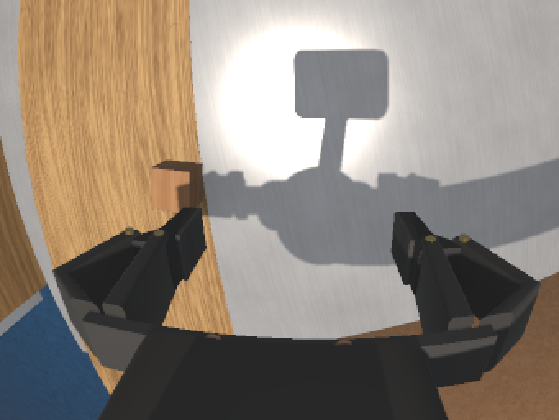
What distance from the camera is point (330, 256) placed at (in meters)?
0.29

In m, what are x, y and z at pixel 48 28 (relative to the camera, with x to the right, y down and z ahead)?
(-0.233, -0.159, 0.254)

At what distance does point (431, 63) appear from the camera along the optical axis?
0.766 feet

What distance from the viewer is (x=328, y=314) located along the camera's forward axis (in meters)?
0.31

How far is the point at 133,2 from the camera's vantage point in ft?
0.79

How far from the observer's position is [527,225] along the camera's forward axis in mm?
268

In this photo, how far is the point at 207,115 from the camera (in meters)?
0.27

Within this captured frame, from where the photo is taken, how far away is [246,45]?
9.62 inches

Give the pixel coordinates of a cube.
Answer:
(176, 186)

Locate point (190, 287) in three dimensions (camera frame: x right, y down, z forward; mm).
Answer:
(-84, 74, 318)

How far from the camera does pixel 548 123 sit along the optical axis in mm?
236
